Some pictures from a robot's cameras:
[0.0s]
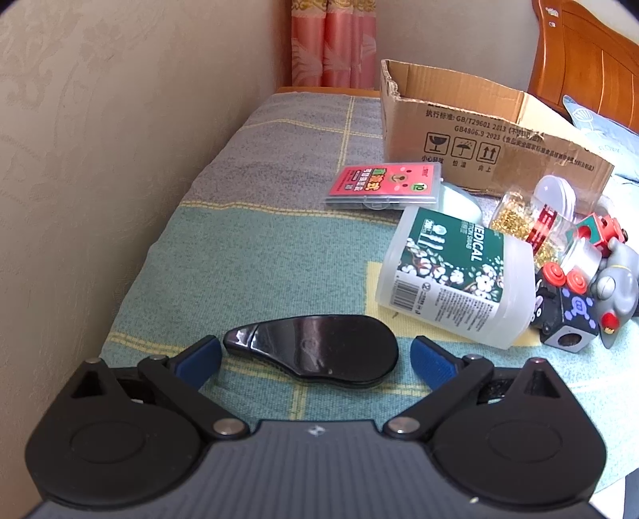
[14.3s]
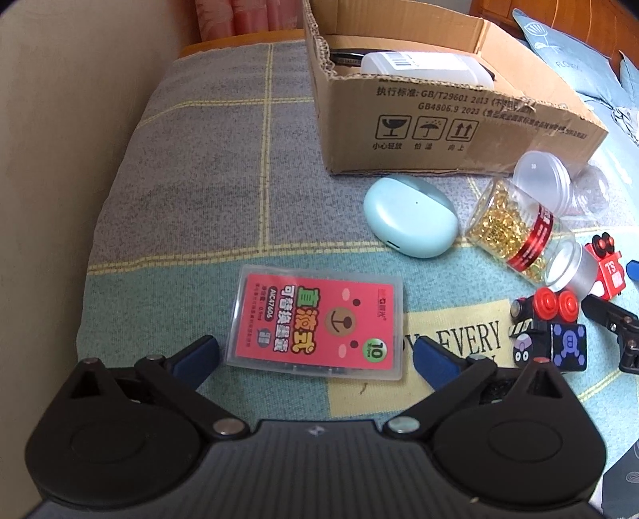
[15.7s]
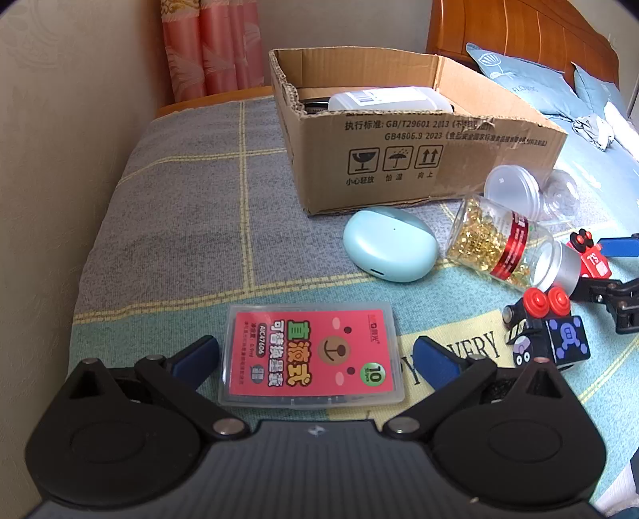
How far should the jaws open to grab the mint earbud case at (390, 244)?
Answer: 2 inches.
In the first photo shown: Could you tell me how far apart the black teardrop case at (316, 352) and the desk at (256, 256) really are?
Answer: 3 inches.
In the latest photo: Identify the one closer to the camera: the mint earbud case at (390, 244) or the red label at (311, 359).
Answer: The red label.
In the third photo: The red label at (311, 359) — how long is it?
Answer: 3 inches.
